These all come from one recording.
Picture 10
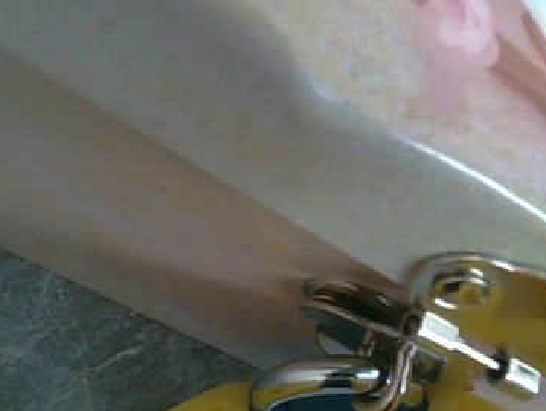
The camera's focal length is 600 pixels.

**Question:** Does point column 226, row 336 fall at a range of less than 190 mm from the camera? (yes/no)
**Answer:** yes

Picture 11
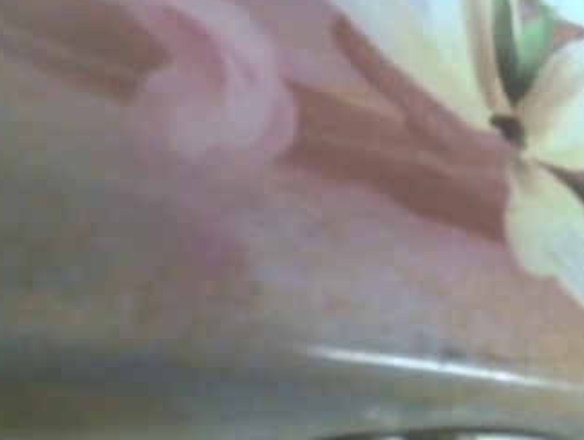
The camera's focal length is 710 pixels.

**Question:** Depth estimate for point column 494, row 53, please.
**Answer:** 61 mm

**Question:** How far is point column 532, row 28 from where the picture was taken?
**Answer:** 64 mm

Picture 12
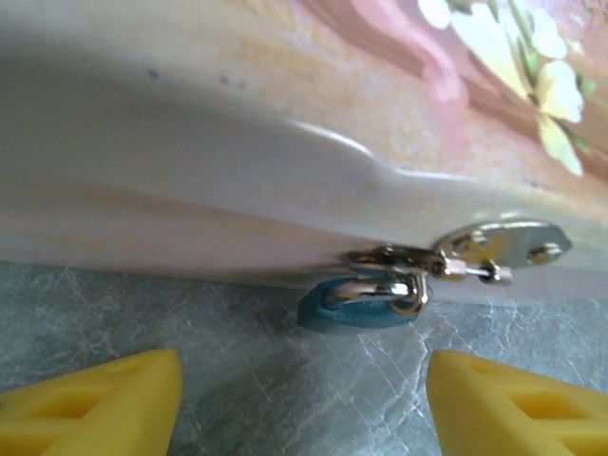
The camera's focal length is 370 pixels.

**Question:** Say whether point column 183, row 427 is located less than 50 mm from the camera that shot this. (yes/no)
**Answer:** no

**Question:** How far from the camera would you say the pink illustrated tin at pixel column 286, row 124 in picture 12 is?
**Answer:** 33 mm

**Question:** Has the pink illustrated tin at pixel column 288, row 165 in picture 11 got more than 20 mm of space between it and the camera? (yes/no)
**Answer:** yes

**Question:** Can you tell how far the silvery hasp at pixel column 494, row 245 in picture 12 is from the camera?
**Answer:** 52 mm

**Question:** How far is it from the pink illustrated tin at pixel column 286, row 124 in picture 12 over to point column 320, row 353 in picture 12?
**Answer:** 98 mm

